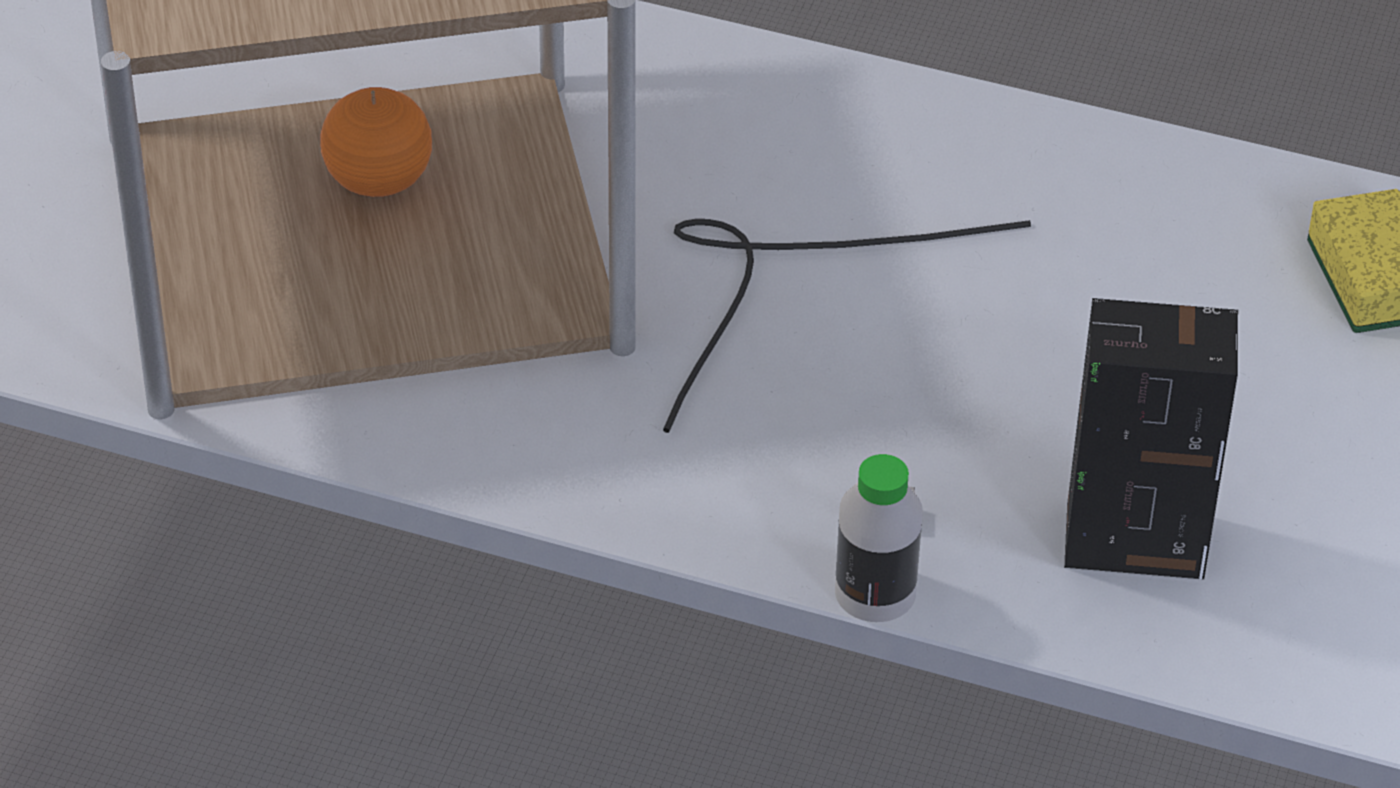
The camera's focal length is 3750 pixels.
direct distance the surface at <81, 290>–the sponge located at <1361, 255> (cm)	85
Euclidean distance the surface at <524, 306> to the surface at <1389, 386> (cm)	57
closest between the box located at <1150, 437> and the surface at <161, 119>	box located at <1150, 437>
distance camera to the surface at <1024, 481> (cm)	238
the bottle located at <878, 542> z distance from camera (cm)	225
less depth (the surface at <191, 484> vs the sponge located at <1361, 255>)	sponge located at <1361, 255>
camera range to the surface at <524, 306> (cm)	247
